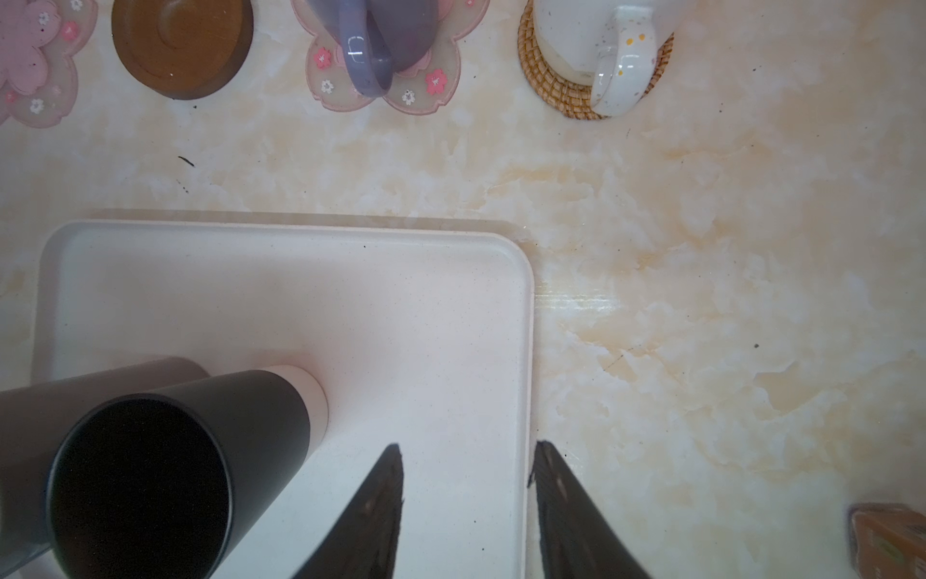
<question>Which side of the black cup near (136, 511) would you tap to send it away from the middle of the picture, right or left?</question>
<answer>right</answer>
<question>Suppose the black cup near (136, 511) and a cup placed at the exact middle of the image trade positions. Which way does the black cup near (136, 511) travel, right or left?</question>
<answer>right</answer>
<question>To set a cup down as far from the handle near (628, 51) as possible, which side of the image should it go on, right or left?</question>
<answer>left</answer>
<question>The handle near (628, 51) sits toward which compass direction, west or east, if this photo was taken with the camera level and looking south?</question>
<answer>west</answer>
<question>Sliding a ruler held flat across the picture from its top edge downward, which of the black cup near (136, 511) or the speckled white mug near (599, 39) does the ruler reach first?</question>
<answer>the speckled white mug</answer>
